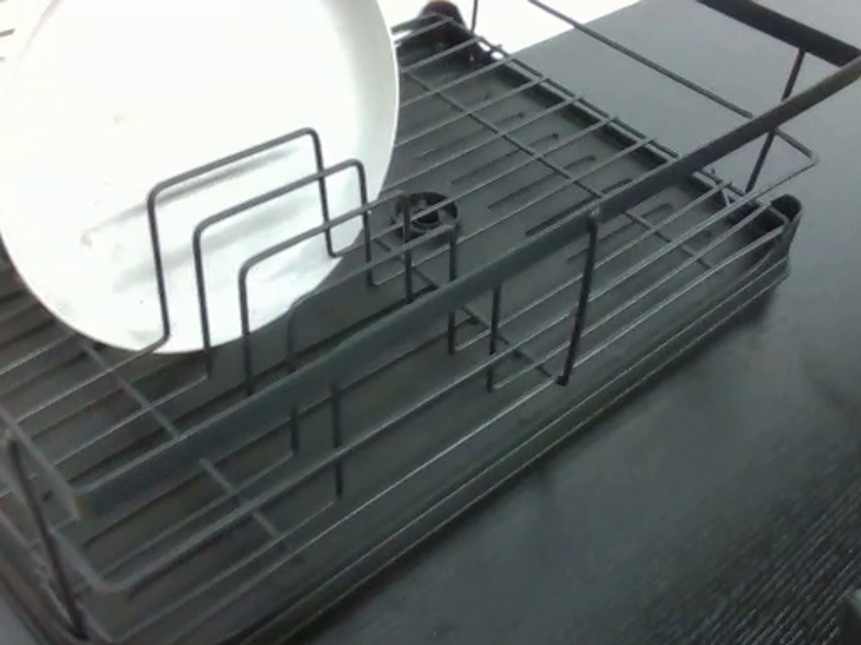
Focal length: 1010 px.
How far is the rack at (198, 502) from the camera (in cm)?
45.1
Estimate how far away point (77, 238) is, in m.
0.396
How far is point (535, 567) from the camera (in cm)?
43.0
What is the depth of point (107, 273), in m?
0.410
